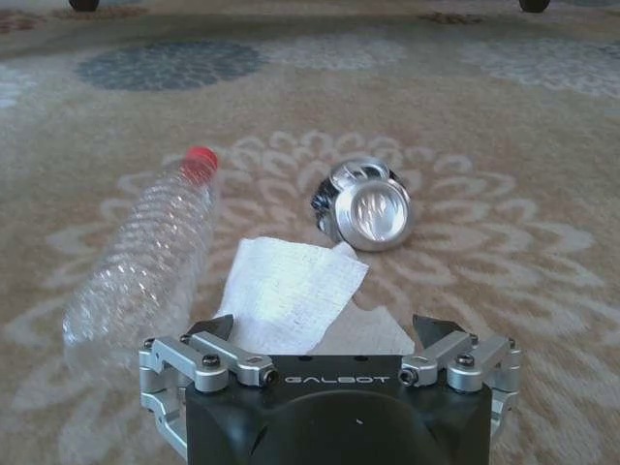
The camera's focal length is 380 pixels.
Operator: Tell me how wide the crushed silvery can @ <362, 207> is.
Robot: around 0.079 metres
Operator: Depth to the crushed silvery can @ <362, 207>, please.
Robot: around 0.295 metres
